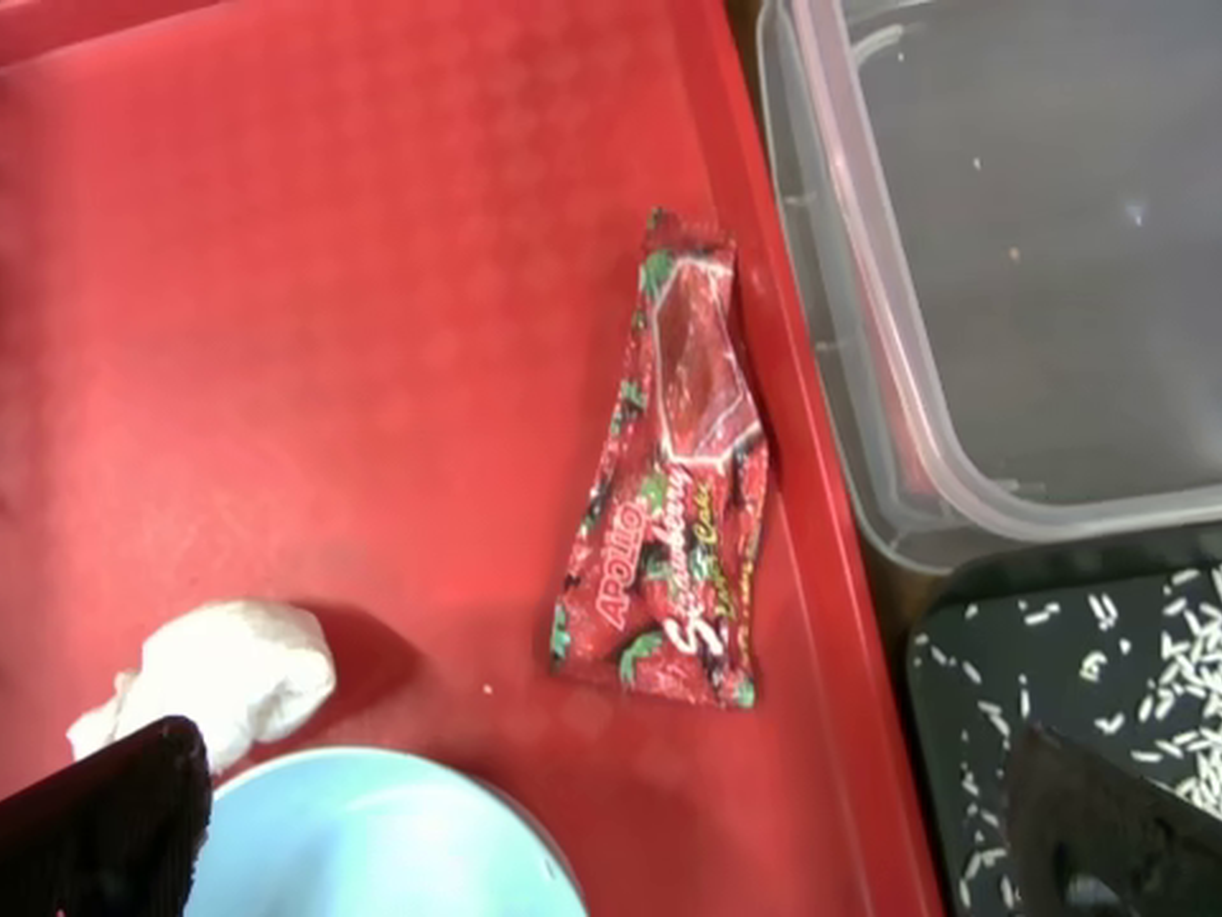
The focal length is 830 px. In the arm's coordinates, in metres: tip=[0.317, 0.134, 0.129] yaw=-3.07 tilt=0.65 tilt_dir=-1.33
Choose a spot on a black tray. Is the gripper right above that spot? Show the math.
Black tray: at (1121, 668)
Where the gripper would land: (663, 690)
Error right in the picture ≈ 0.118 m
Error up in the picture ≈ 0.007 m
Picture right, in the arm's axes = (cos(yaw), sin(yaw)) = (cos(-3.07), sin(-3.07)) = (-0.997, -0.072)
Picture up, in the arm's axes = (-sin(yaw), cos(yaw)) = (0.072, -0.997)
Move = error right × picture right + error up × picture up = 0.118 × (-0.997, -0.072) + 0.007 × (0.072, -0.997) = (-0.117, -0.015) m
Target = tip + move = (0.317, 0.134) + (-0.117, -0.015) = (0.200, 0.119) m
Length of the move = √((-0.117)² + (-0.015)²) = 0.118 m
Lined up (within 0.02 m)? 0.118 ≥ 0.02, so no
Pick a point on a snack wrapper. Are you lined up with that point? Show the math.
Snack wrapper: at (675, 472)
Where the gripper would land: (663, 690)
Error right in the picture ≈ 0.003 m
Error up in the picture ≈ 0.059 m
Picture right, in the arm's axes = (cos(yaw), sin(yaw)) = (cos(-3.07), sin(-3.07)) = (-0.997, -0.072)
Picture up, in the arm's axes = (-sin(yaw), cos(yaw)) = (0.072, -0.997)
Move = error right × picture right + error up × picture up = 0.003 × (-0.997, -0.072) + 0.059 × (0.072, -0.997) = (0.001, -0.059) m
Target = tip + move = (0.317, 0.134) + (0.001, -0.059) = (0.318, 0.075) m
Length of the move = √(0.001² + (-0.059)²) = 0.059 m
Lined up (within 0.02 m)? 0.059 ≥ 0.02, so no
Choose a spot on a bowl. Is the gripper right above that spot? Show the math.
Bowl: at (395, 841)
Where the gripper would land: (663, 690)
Error right in the picture ≈ -0.074 m
Error up in the picture ≈ -0.042 m
Picture right, in the arm's axes = (cos(yaw), sin(yaw)) = (cos(-3.07), sin(-3.07)) = (-0.997, -0.072)
Picture up, in the arm's axes = (-sin(yaw), cos(yaw)) = (0.072, -0.997)
Move = error right × picture right + error up × picture up = -0.074 × (-0.997, -0.072) + (-0.042) × (0.072, -0.997) = (0.071, 0.047) m
Target = tip + move = (0.317, 0.134) + (0.071, 0.047) = (0.388, 0.181) m
Length of the move = √(0.071² + 0.047²) = 0.085 m
Lined up (within 0.02 m)? 0.085 ≥ 0.02, so no
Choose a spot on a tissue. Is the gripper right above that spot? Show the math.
Tissue: at (217, 676)
Where the gripper would land: (663, 690)
Error right in the picture ≈ -0.112 m
Error up in the picture ≈ 0.002 m
Picture right, in the arm's axes = (cos(yaw), sin(yaw)) = (cos(-3.07), sin(-3.07)) = (-0.997, -0.072)
Picture up, in the arm's axes = (-sin(yaw), cos(yaw)) = (0.072, -0.997)
Move = error right × picture right + error up × picture up = -0.112 × (-0.997, -0.072) + 0.002 × (0.072, -0.997) = (0.112, 0.006) m
Target = tip + move = (0.317, 0.134) + (0.112, 0.006) = (0.429, 0.140) m
Length of the move = √(0.112² + 0.006²) = 0.112 m
Lined up (within 0.02 m)? 0.112 ≥ 0.02, so no
